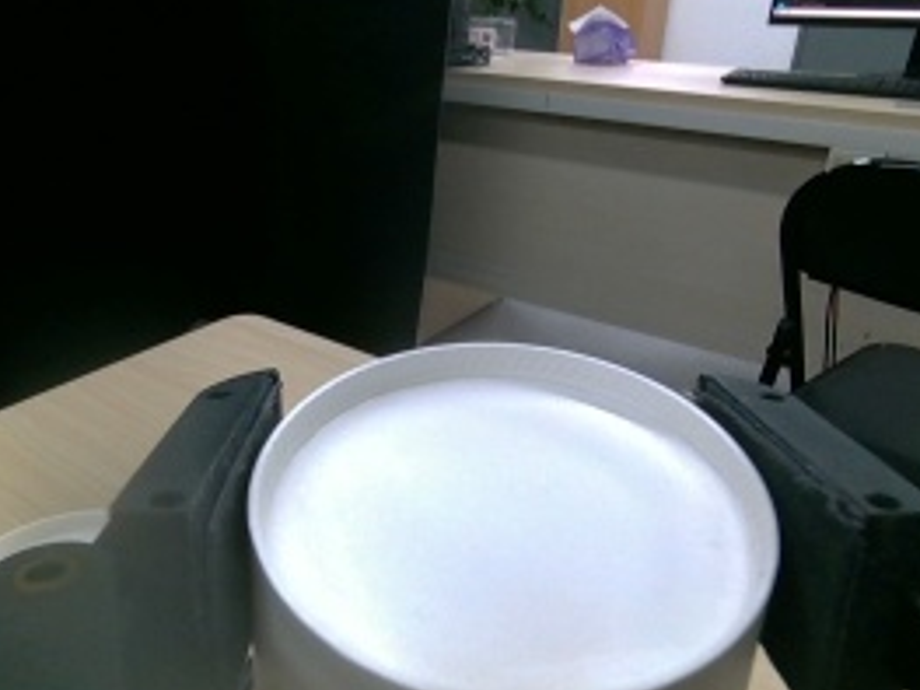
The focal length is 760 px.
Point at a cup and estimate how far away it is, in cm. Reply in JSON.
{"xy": [515, 541], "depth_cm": 8.0}
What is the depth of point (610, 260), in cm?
162.5
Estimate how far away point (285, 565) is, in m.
0.076
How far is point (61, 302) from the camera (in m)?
1.008
